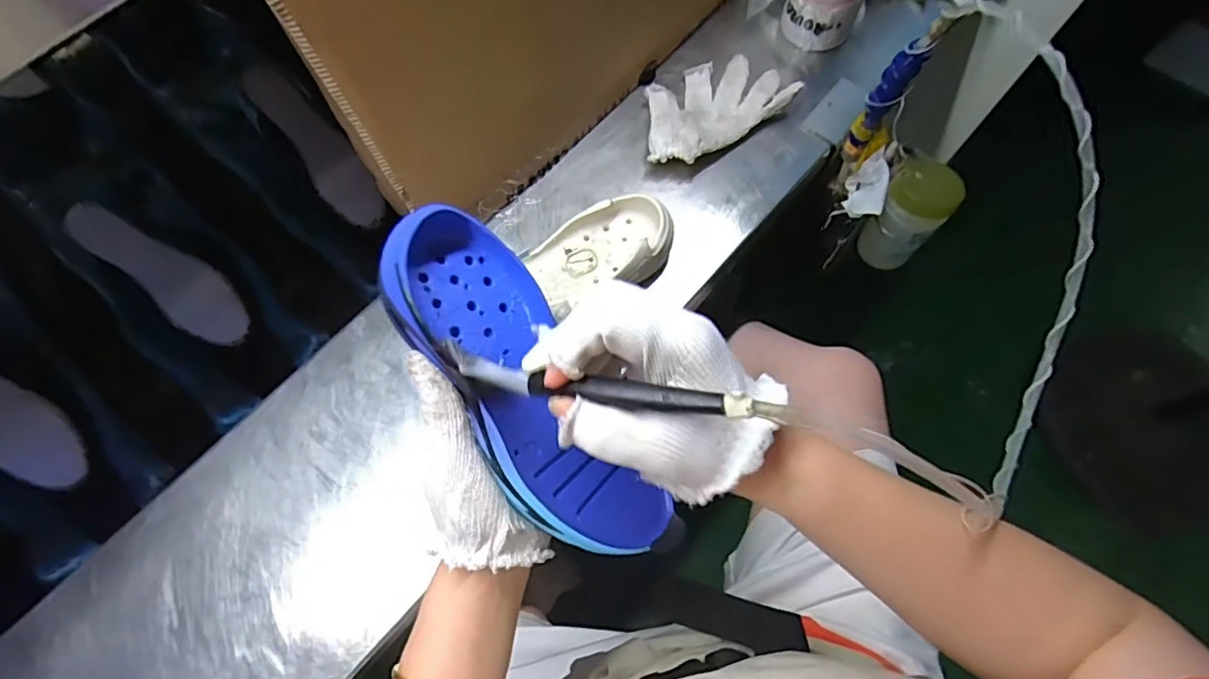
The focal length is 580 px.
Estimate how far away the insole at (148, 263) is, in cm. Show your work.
Edges: (73, 205), (246, 334)
Actual size: about 22.4 cm
Size in pixels = sqrt((246 - 73)^2 + (334 - 205)^2) = 216 px
Distance from the camera = focal length * actual size / size in pixels = 580 * 22.4 / 216 = 60.1 cm
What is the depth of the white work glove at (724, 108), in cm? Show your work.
Edges: (648, 146), (805, 83)
Actual size: about 18.4 cm
Size in pixels = sqrt((805 - 648)^2 + (146 - 83)^2) = 169 px
Distance from the camera = focal length * actual size / size in pixels = 580 * 18.4 / 169 = 63.1 cm
